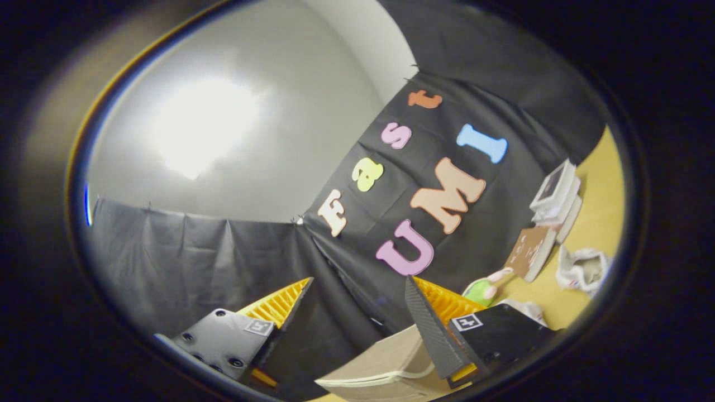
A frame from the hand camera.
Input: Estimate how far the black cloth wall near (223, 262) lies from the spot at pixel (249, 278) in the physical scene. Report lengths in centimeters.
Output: 20.3 cm
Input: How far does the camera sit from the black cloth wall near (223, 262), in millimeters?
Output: 820 mm
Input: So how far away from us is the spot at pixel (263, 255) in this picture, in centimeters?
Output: 104.1 cm
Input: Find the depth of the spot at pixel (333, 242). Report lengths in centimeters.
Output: 134.4 cm
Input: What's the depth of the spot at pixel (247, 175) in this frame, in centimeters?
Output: 151.1 cm
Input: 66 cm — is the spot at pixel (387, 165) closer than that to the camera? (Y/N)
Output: N
